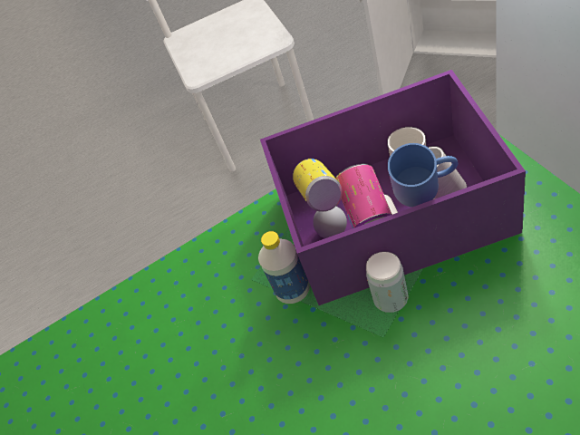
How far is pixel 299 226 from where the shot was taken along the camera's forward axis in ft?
4.29

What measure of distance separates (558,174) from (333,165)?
60.3cm

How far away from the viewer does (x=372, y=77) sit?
2.82 m

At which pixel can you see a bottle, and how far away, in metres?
[283, 268], 1.113 metres

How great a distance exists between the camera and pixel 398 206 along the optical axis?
127.6cm

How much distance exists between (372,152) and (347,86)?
1552mm

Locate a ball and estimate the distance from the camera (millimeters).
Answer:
(330, 222), 1218 millimeters

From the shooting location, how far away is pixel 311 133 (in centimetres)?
126.0

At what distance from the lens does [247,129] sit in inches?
110.64

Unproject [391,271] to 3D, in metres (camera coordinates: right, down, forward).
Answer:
(0.170, 0.090, 1.058)

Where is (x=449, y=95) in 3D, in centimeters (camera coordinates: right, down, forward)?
(32.0, -24.5, 127.5)

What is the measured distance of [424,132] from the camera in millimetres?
1334

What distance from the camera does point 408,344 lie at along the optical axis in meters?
1.09

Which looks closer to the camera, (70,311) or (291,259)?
(291,259)

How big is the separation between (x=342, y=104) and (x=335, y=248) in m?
1.78

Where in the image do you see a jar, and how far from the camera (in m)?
[386,282], 1.058 m

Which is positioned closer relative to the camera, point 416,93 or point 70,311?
point 416,93

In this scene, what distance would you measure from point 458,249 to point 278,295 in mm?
341

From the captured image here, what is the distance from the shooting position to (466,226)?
1112 millimetres

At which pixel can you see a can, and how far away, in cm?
(362, 195), 110.9 cm

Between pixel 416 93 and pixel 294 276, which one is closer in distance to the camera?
pixel 294 276
